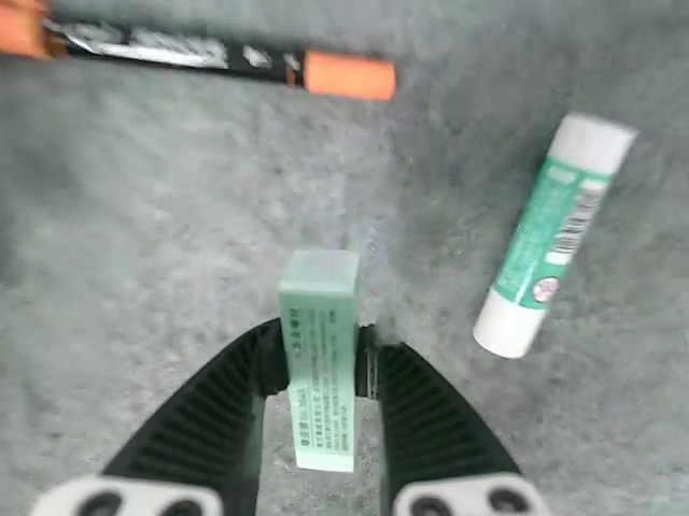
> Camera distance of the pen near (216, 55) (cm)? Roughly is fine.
14 cm
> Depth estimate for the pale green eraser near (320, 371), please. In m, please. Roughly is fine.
0.12 m
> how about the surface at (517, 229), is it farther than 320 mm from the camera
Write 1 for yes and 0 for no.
0
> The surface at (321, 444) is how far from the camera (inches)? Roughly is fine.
5 in
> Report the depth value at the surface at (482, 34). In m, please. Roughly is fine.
0.14 m
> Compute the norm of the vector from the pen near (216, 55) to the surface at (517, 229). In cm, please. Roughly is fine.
11 cm
